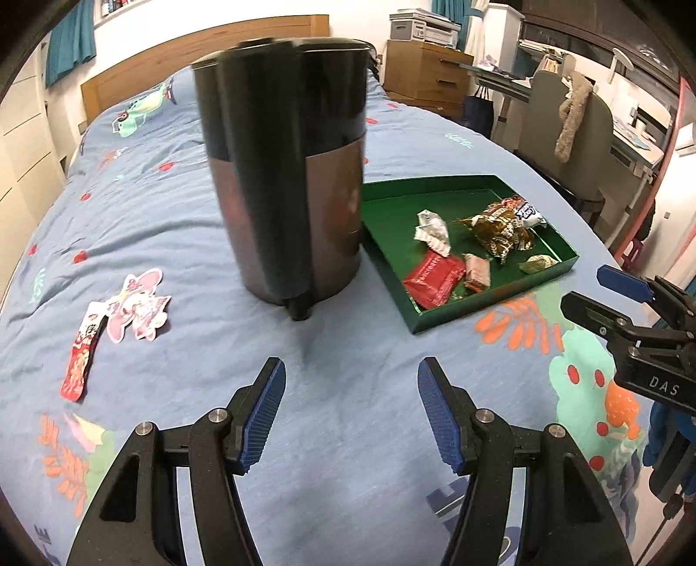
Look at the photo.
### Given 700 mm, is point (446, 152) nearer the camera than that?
yes

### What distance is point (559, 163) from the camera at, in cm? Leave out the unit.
69.9

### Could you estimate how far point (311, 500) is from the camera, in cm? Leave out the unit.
15.2

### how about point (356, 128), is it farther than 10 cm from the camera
yes

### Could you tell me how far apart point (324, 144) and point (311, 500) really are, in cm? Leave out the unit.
24.8

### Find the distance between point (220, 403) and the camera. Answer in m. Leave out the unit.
0.194

